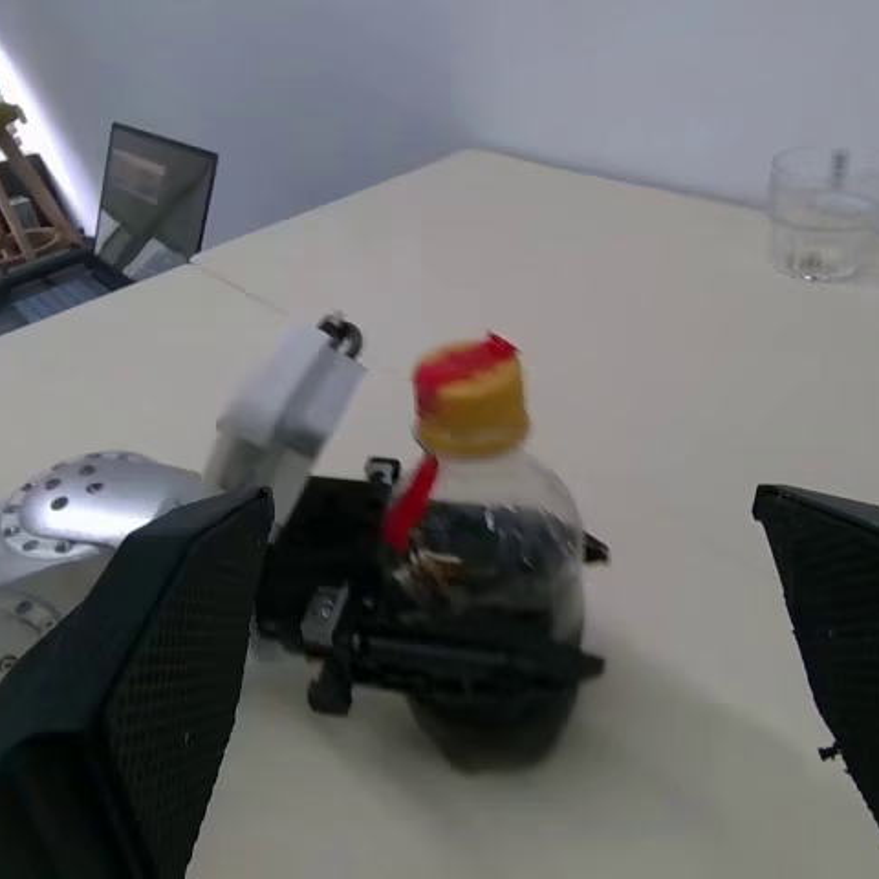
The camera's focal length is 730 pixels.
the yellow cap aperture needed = 1.1 inches.
